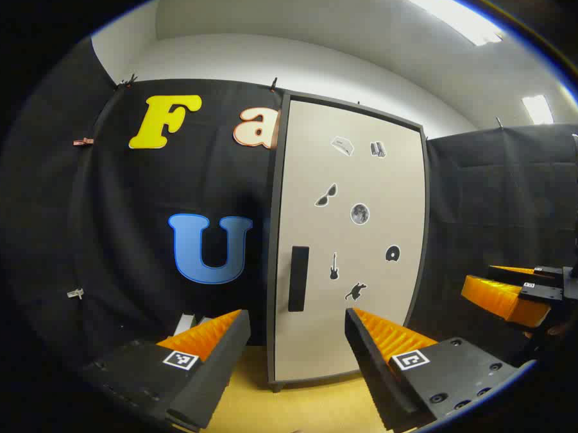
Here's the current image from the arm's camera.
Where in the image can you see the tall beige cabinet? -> (349, 239)
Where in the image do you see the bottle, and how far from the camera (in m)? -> No bottle in view, so I can't say.
